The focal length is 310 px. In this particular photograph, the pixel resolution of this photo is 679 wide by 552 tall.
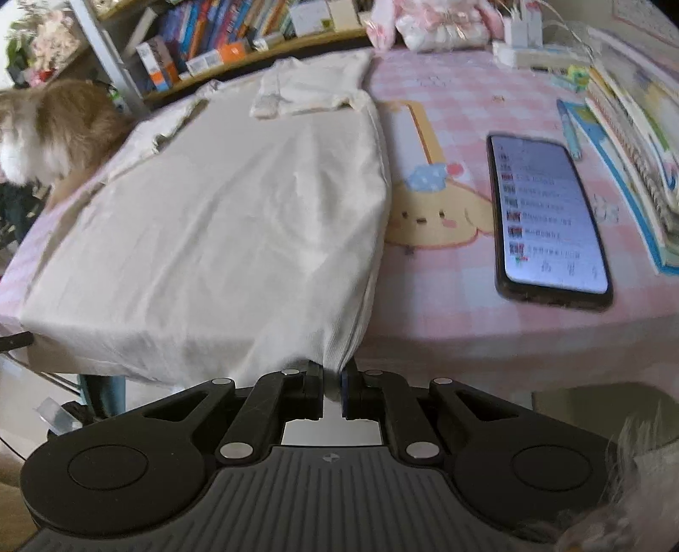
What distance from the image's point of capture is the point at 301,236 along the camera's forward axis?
0.680 feet

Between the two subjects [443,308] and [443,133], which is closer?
[443,308]

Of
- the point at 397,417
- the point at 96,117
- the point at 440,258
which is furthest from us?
the point at 96,117

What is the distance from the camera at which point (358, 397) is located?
0.087m

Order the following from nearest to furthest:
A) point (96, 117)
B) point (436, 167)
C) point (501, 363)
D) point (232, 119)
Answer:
point (501, 363) < point (436, 167) < point (232, 119) < point (96, 117)

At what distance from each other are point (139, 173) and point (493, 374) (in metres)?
0.474

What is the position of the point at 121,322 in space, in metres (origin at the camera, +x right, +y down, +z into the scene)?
(-0.162, 0.031, 0.210)

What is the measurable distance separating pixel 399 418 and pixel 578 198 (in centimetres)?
19.8

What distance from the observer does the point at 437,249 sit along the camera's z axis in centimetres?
17.7

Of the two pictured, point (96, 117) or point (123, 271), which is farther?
point (96, 117)

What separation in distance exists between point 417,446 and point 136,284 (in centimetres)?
25.0

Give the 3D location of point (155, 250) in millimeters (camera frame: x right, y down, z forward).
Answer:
(-151, -28, 248)

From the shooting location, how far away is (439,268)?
0.169m

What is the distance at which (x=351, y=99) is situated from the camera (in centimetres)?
30.4

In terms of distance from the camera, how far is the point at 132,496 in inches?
1.43

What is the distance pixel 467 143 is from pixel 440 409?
9.26 inches

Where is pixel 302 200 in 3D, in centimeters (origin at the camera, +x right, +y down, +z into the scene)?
(-1.9, -6.1, 22.9)

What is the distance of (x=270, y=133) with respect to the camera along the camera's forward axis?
12.41 inches

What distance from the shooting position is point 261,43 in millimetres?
516

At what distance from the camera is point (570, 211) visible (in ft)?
0.507

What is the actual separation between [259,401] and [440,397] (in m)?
0.047

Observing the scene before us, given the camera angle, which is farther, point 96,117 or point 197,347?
point 96,117

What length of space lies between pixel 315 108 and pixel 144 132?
39.2cm
